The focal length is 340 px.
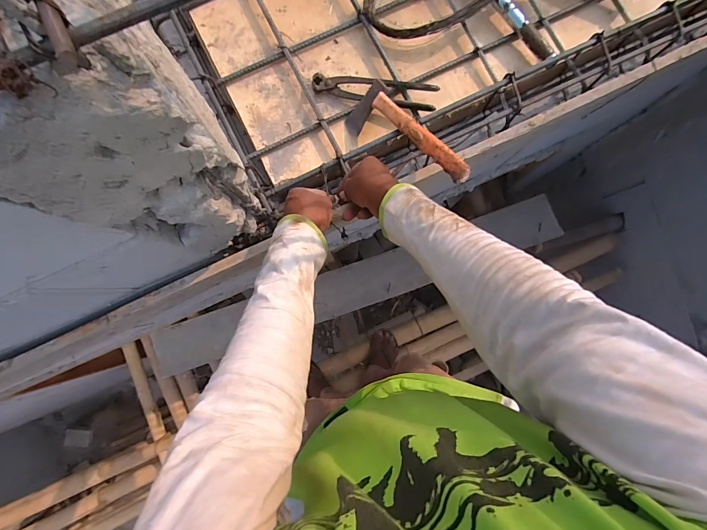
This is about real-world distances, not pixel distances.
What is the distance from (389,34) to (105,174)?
594 millimetres

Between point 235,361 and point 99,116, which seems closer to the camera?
point 99,116

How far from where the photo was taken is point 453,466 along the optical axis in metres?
0.217

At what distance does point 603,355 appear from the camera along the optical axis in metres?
0.220

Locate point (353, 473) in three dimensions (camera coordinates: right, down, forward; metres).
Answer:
(0.000, 0.176, 0.289)

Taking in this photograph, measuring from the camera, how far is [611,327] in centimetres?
23.3

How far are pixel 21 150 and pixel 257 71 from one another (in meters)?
0.556

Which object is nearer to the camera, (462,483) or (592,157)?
(462,483)

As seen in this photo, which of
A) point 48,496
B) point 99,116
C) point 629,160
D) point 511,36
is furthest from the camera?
point 48,496

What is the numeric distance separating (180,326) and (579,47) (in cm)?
144.3

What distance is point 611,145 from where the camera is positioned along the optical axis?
129.6 centimetres

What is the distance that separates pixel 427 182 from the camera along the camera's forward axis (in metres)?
1.000

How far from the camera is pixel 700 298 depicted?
1.151 metres

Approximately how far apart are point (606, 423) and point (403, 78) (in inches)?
24.90

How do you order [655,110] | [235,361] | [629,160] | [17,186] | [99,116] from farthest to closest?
[629,160] > [655,110] > [235,361] > [17,186] > [99,116]

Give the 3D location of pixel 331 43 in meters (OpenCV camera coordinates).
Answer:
(-0.042, -0.425, 0.656)

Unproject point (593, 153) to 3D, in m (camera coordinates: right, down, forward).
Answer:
(0.972, -0.452, 1.389)

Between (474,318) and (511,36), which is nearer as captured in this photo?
(474,318)

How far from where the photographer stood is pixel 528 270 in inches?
11.43

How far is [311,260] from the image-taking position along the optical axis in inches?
16.04

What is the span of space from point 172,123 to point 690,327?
169.3cm

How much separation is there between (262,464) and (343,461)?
0.086m

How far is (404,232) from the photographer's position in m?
0.398
